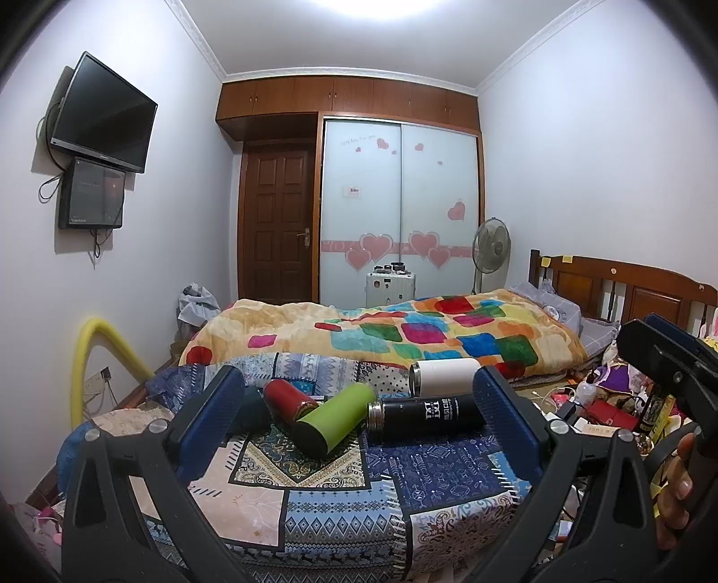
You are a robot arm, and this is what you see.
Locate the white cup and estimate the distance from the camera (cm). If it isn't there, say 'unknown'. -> [444, 376], 46.6 centimetres
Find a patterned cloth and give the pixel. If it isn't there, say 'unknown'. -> [340, 506]
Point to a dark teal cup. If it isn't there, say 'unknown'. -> [253, 411]
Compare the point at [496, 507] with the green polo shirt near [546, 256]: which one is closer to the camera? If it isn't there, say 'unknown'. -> unknown
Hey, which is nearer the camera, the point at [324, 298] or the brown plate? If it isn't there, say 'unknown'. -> unknown
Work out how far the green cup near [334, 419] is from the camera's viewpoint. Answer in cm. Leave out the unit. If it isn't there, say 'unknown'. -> 35.7
